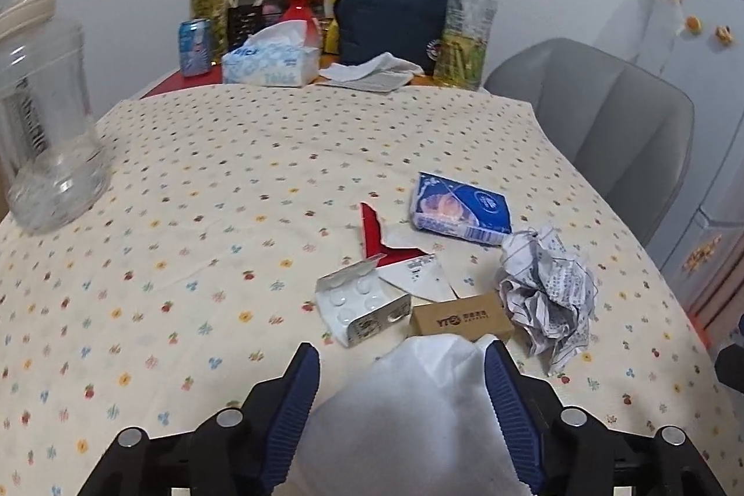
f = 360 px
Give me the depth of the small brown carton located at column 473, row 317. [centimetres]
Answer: 17.0 centimetres.
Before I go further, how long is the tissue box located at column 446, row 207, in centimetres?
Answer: Roughly 7.5 centimetres.
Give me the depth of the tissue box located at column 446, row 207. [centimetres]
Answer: Roughly 25.7 centimetres.
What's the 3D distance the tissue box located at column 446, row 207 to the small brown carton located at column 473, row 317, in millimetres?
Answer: Somewhere around 109 millimetres.
